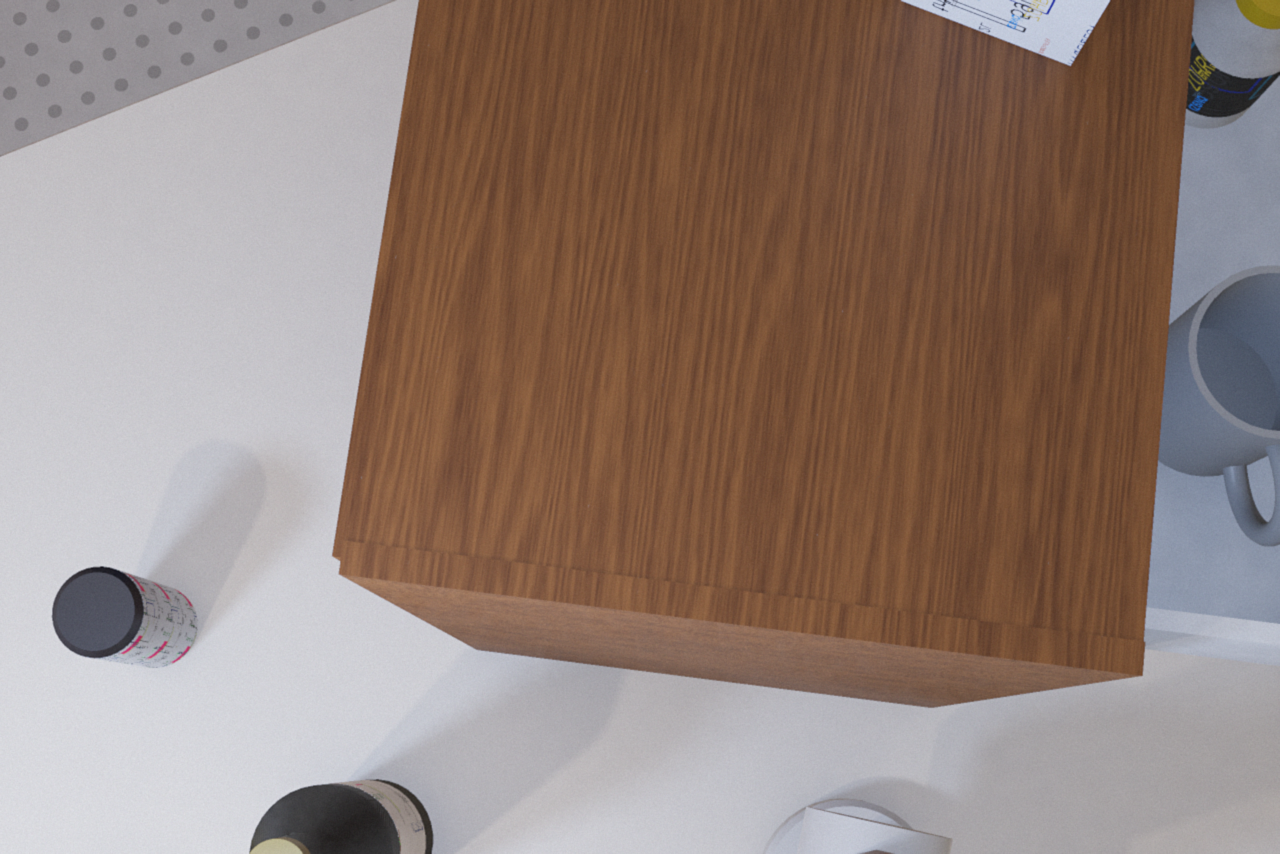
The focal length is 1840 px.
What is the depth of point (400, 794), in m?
1.112
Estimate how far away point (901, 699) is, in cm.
110.1
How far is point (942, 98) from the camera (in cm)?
69.9
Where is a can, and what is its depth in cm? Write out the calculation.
Pixel: (123, 618)
Endpoints: (117, 662), (131, 574)
Span in pixels = √((131 − 117)² + (662 − 574)²) = 89 px
True span ≈ 5.1 cm
Distance from the camera = focal length × true span / span in pixels = 1840 × 5.1 / 89 = 105.4 cm
